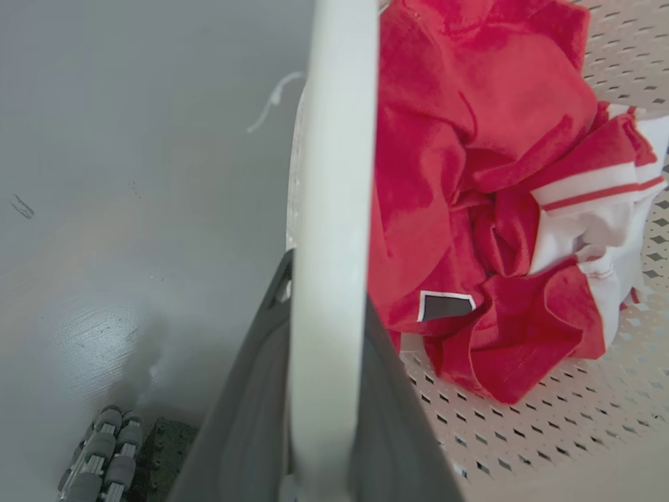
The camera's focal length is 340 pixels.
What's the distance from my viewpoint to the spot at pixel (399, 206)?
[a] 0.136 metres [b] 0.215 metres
a
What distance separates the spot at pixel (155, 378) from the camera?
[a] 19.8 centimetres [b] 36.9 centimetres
b
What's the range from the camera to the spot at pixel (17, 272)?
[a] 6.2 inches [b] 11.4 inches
b
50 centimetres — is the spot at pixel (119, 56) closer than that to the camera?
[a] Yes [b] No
a
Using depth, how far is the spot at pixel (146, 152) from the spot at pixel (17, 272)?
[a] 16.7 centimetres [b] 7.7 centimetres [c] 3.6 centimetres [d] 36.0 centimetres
a
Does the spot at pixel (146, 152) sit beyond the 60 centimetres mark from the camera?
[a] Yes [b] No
b
